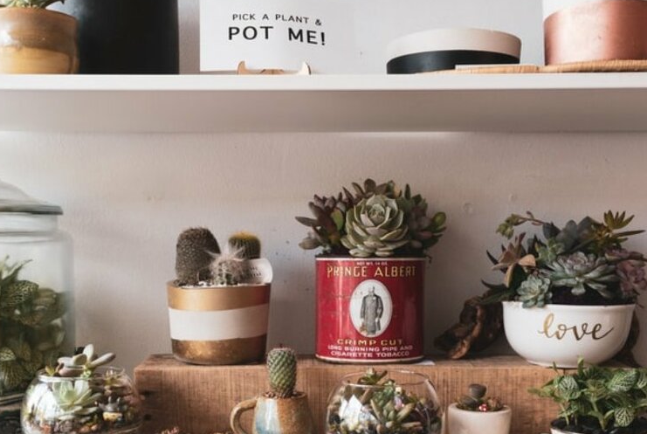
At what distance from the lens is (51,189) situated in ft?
2.86

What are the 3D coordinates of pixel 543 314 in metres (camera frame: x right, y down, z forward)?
(0.22, 0.10, 0.72)

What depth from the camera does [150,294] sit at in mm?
874

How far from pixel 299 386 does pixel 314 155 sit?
0.28m

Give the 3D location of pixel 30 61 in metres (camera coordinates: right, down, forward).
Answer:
(-0.26, -0.14, 0.66)

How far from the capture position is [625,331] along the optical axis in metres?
0.74

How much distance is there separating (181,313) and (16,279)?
0.17m

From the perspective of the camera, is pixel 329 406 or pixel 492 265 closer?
pixel 329 406

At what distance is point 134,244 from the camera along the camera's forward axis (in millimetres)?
875

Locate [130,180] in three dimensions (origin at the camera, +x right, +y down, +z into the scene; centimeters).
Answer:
(-23, -4, 87)

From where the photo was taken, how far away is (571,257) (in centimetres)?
74

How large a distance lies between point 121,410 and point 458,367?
0.33 m

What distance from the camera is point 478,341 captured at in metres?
0.81

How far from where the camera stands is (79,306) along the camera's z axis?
88 centimetres

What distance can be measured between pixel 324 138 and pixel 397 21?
0.54 ft

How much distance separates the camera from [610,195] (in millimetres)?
869

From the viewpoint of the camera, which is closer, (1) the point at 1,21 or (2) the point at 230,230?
(1) the point at 1,21

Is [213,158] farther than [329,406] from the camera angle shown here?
Yes

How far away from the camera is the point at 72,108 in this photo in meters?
0.73

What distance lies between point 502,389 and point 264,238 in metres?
0.32

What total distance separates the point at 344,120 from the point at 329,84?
16 cm
